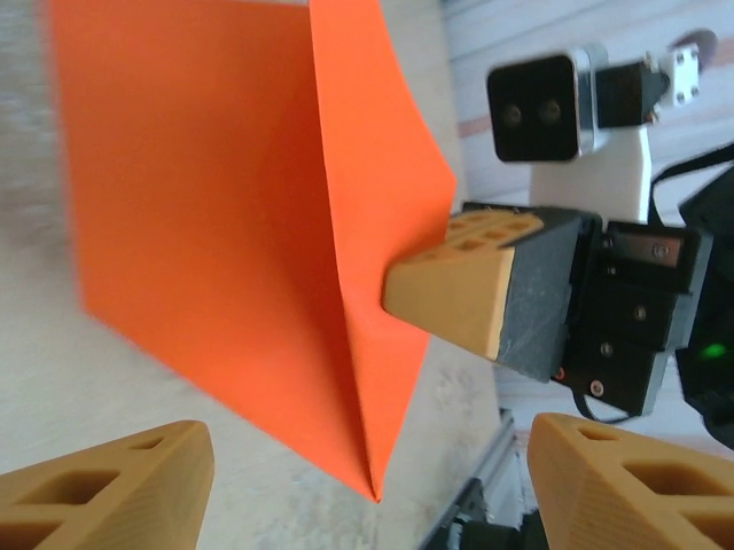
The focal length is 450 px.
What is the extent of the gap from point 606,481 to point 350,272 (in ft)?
0.27

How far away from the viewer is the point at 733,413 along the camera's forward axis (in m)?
0.22

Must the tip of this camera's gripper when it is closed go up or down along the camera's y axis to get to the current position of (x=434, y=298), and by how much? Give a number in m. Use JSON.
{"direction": "up", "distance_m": 0.026}

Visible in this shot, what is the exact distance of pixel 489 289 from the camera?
134 mm

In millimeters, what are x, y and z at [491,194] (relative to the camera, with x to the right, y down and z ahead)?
(204, -123, 707)

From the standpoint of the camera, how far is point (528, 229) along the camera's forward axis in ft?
0.49

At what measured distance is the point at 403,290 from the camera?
139 mm

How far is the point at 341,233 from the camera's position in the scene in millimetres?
123

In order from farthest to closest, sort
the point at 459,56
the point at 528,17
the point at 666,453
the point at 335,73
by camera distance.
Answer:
the point at 459,56 > the point at 528,17 > the point at 335,73 > the point at 666,453

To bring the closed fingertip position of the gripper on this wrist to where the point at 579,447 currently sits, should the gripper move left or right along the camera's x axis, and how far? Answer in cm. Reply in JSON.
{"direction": "right", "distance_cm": 3.6}

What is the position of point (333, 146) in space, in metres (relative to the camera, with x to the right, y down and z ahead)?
(-0.007, -0.031, 0.111)

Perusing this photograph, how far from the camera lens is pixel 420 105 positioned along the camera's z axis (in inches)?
22.19

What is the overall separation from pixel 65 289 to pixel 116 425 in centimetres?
6.4

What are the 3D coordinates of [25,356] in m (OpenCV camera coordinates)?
(-0.131, 0.033, 0.172)

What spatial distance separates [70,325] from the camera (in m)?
0.19

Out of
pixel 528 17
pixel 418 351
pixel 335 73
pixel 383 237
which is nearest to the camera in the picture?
pixel 335 73

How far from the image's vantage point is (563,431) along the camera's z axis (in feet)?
0.26

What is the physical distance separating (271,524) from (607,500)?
0.824 ft

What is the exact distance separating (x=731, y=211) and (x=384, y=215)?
0.542 feet

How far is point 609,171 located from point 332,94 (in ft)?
0.43

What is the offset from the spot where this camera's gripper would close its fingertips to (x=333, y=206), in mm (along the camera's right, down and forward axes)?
(-9, -51, 24)

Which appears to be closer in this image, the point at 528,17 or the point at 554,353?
the point at 554,353

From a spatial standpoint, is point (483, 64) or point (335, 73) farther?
point (483, 64)

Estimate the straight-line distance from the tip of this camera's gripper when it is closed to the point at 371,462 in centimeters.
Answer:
8.4

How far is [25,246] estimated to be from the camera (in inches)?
6.93

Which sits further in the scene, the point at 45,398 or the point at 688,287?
the point at 45,398

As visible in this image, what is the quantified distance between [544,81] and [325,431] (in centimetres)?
15.4
